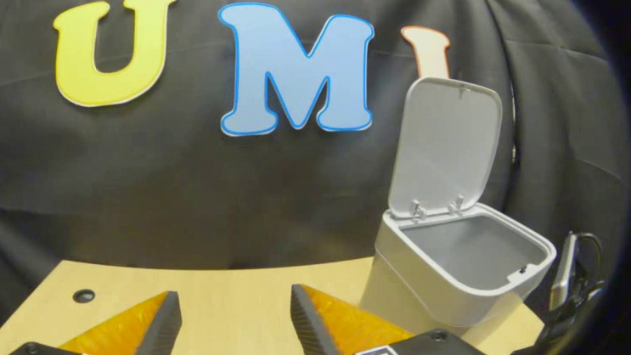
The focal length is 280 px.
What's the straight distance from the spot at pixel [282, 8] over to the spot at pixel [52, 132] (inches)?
~27.2 inches
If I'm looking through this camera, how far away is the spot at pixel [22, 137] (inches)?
~15.4 inches
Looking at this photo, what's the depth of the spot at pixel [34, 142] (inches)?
~16.3 inches
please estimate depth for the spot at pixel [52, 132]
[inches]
~17.0 inches
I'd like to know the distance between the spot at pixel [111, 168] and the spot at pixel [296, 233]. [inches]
~20.7 inches
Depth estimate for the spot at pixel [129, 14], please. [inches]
~16.9 inches
